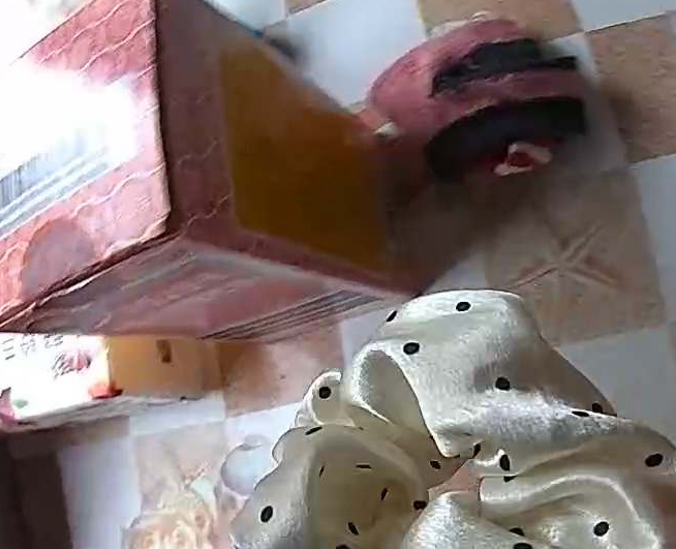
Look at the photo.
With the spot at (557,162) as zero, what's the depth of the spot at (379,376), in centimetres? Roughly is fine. -14 centimeters
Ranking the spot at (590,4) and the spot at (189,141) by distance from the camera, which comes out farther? The spot at (590,4)
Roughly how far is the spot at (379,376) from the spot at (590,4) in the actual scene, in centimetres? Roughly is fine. 22 centimeters
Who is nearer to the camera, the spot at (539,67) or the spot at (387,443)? The spot at (387,443)
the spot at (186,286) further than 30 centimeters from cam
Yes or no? No
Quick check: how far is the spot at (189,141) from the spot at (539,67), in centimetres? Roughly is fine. 13 centimeters
